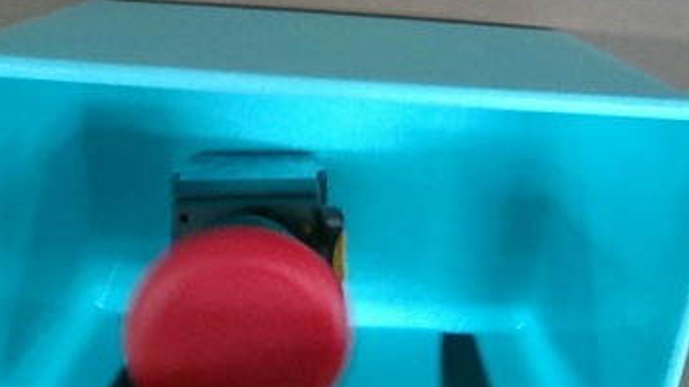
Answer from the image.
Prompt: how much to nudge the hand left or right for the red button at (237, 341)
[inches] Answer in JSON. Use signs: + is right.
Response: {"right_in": -0.5}

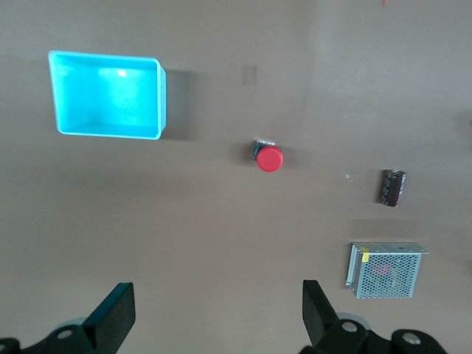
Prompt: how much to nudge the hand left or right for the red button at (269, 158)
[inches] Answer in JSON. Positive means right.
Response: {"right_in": 2.2}

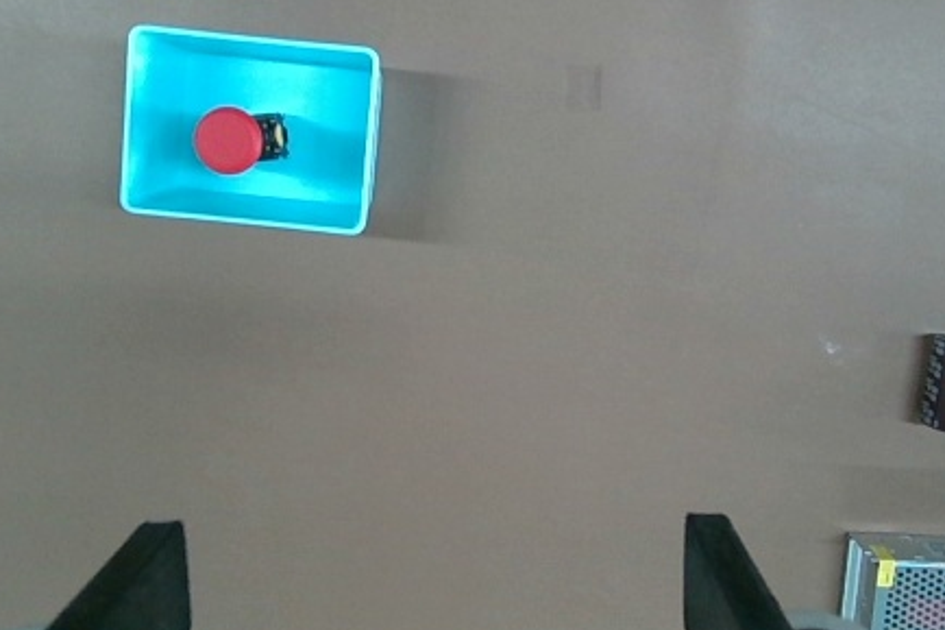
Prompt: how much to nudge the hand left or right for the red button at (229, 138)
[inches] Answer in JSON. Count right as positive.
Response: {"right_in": -5.6}

